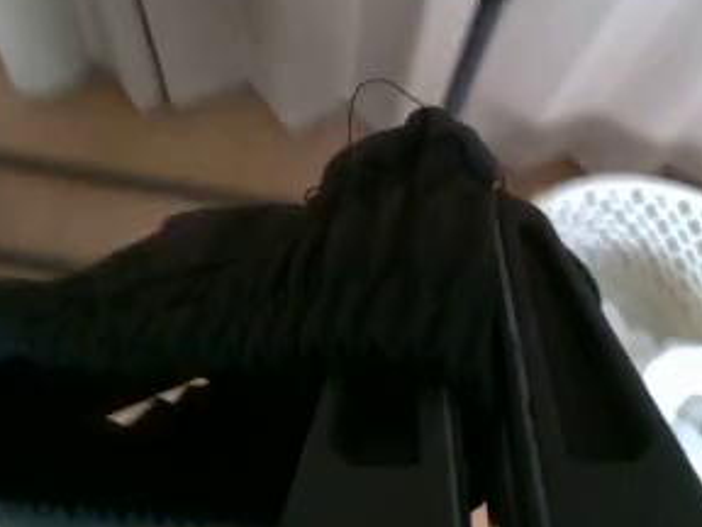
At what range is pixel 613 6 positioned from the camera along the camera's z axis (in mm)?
959

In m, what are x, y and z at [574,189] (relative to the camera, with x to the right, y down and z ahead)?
(0.299, -0.100, 1.045)

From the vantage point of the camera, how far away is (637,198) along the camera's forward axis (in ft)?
3.639

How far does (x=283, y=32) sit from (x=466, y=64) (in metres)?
0.472

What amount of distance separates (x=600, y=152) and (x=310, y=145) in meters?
0.504

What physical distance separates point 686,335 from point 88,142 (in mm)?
1048

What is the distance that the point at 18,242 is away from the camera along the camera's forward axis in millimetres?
1307

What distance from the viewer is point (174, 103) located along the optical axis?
135.3 cm

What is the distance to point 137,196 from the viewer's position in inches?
53.16

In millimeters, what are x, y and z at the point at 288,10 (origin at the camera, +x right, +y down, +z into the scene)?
(-81, -339, 1068)

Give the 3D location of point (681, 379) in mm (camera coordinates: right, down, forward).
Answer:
(419, 146, 983)

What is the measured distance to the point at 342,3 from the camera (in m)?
1.108

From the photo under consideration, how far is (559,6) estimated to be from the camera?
3.338 ft

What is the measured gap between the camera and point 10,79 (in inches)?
55.26

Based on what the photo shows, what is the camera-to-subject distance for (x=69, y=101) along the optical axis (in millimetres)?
1401
